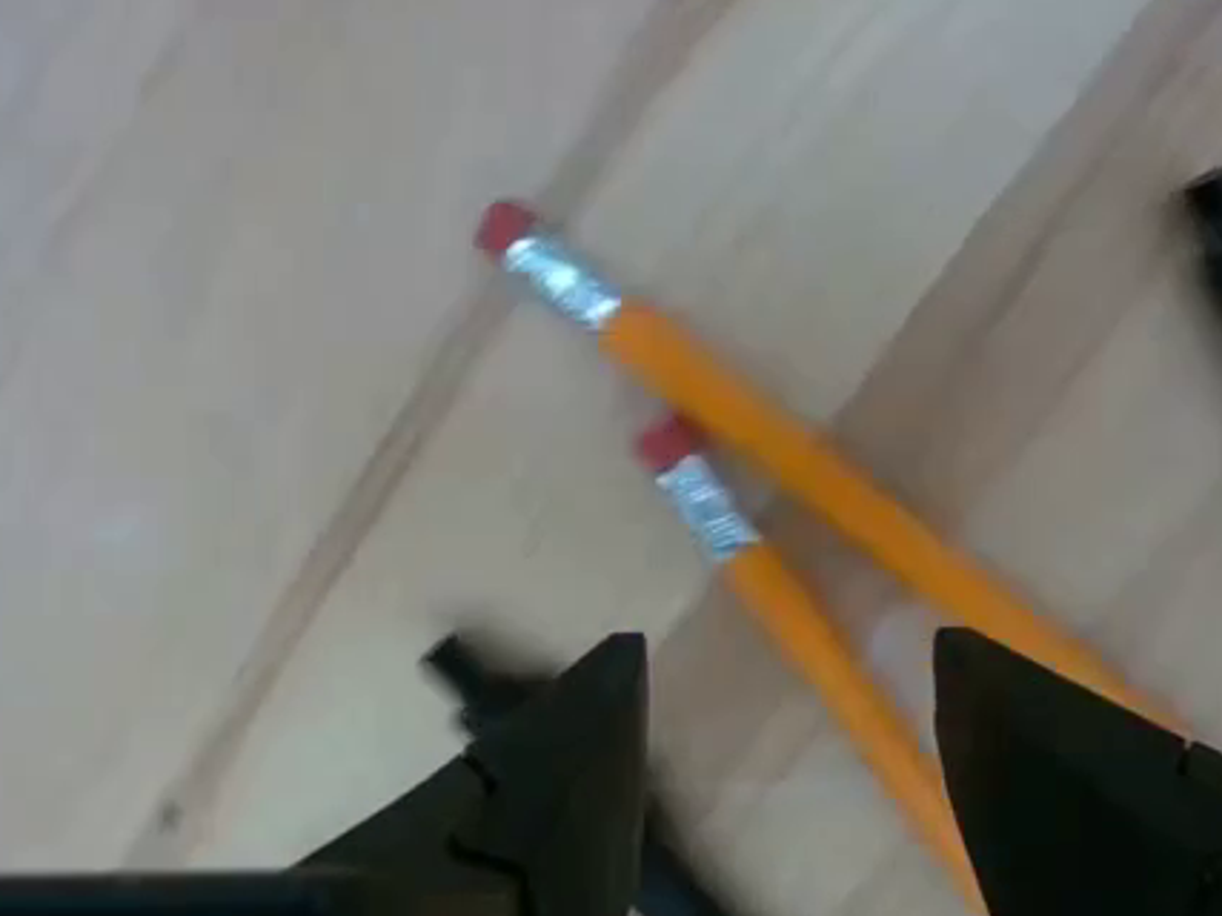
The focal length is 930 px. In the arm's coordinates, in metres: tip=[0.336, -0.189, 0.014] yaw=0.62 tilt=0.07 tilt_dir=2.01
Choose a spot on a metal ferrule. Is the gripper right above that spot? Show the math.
Metal ferrule: pixel (693, 488)
Spot straight below the gripper: (769, 600)
Offset right in the picture ≈ -0.011 m
Offset up in the picture ≈ 0.015 m
Picture right, in the arm's axes = (cos(yaw), sin(yaw)) = (cos(0.62), sin(0.62)) = (0.814, 0.581)
Picture up, in the arm's axes = (-sin(yaw), cos(yaw)) = (-0.581, 0.814)
Move = offset right · picture right + offset up · picture up = -0.011 · (0.814, 0.581) + 0.015 · (-0.581, 0.814) = (-0.018, 0.006) m
Target = tip + move = (0.336, -0.189) + (-0.018, 0.006) = (0.318, -0.183) m
Length of the move = √((-0.018)² + 0.006²) = 0.019 m
Lined up (within 0.02 m)? 0.019 < 0.02, so yes
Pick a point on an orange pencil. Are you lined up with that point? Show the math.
Orange pencil: pixel (648, 344)
Spot straight below the gripper: (769, 600)
Offset right in the picture ≈ -0.017 m
Offset up in the picture ≈ 0.035 m
Picture right, in the arm's axes = (cos(yaw), sin(yaw)) = (cos(0.62), sin(0.62)) = (0.814, 0.581)
Picture up, in the arm's axes = (-sin(yaw), cos(yaw)) = (-0.581, 0.814)
Move = offset right · picture right + offset up · picture up = -0.017 · (0.814, 0.581) + 0.035 · (-0.581, 0.814) = (-0.034, 0.019) m
Target = tip + move = (0.336, -0.189) + (-0.034, 0.019) = (0.302, -0.170) m
Length of the move = √((-0.034)² + 0.019²) = 0.039 m
Lined up (within 0.02 m)? 0.039 ≥ 0.02, so no
